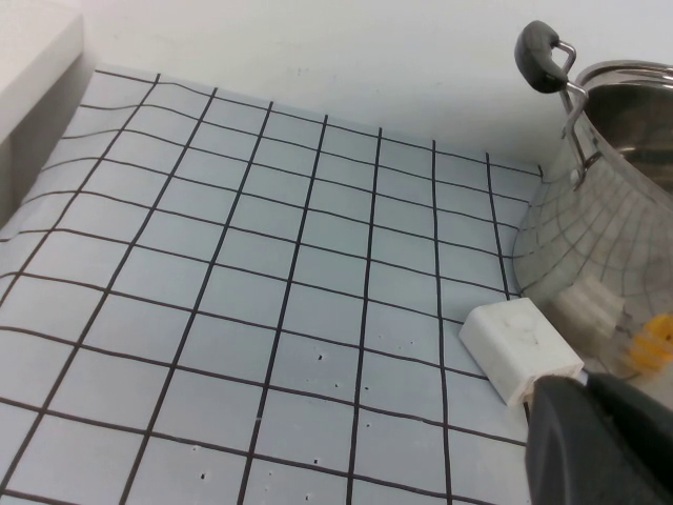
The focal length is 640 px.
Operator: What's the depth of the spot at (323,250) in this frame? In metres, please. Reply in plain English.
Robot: From the viewpoint of this photo, the spot at (323,250) is 0.487 m away.
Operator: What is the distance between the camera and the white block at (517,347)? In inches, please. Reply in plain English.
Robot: The distance from the camera to the white block at (517,347) is 16.1 in.
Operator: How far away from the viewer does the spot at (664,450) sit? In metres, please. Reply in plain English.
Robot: The camera is separated from the spot at (664,450) by 0.086 m.
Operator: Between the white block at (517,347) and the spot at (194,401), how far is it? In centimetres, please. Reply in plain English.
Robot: The estimated distance from the white block at (517,347) to the spot at (194,401) is 20.3 cm.
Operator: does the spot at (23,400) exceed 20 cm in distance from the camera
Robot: Yes
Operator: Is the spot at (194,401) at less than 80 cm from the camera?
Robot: Yes
